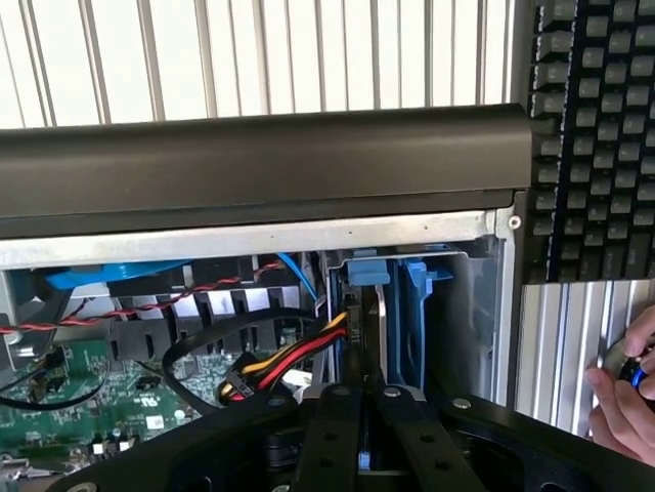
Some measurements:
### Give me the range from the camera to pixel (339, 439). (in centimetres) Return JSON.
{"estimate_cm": 8.3}

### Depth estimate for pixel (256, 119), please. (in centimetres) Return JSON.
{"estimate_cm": 14.4}

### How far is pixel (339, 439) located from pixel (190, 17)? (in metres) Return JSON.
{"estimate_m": 0.309}

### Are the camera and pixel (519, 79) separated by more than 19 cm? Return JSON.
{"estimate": true}

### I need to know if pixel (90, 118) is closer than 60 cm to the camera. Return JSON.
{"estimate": true}

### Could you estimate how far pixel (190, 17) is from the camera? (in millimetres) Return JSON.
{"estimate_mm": 288}

